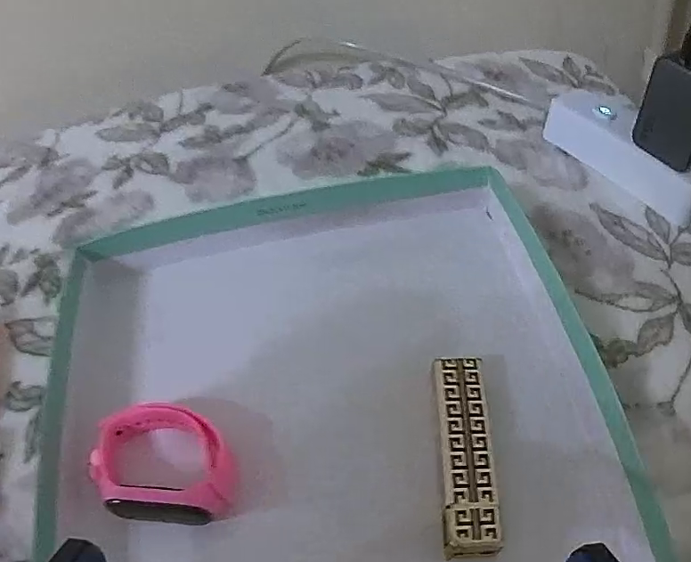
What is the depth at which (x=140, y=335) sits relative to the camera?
26.3 centimetres

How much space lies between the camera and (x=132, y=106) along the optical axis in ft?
1.422

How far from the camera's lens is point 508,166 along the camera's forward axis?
13.29 inches

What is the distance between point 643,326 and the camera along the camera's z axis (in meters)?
0.250

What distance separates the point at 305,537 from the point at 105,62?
0.435m

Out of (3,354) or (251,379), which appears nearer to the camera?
(251,379)

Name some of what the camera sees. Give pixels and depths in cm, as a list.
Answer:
- charger (680, 112): 26.6 cm
- teal-rimmed tray (284, 205): 28.4 cm
- pink watch (164, 466): 21.4 cm
- gold patterned box (467, 460): 19.3 cm

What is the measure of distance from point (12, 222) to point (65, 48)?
181mm

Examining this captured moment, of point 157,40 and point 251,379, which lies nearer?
point 251,379

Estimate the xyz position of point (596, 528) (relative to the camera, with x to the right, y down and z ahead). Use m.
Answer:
(0.100, 0.093, 0.182)

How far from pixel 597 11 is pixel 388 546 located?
1.676ft

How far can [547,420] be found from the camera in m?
0.216

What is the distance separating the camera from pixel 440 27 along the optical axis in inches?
18.18

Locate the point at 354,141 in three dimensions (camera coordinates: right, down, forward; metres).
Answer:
(0.007, -0.095, 0.362)

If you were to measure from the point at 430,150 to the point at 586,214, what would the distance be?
107 mm

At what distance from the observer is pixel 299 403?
23.1 cm

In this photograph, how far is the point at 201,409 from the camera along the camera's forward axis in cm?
23.2

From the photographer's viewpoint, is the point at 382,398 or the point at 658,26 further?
the point at 658,26
